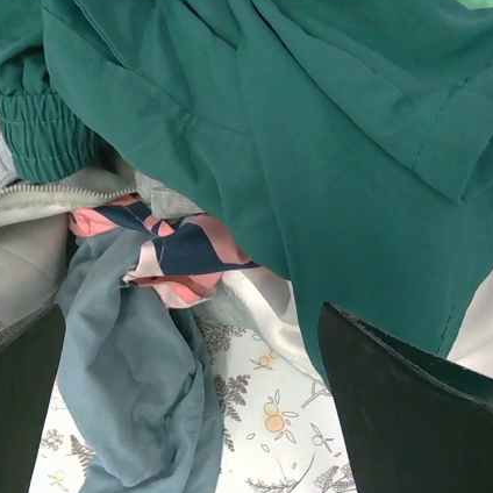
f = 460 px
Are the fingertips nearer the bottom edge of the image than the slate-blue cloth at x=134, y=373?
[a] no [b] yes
[a] no
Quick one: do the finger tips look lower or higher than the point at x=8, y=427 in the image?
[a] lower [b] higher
[b] higher
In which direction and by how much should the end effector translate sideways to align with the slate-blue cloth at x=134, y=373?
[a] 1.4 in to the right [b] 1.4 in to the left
[b] 1.4 in to the left
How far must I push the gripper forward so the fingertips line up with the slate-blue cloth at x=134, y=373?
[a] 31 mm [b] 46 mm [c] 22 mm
[b] 46 mm
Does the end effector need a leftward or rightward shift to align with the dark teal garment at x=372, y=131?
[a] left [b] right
[b] right
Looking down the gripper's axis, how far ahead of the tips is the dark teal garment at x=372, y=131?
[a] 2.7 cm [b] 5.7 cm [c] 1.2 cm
[b] 5.7 cm
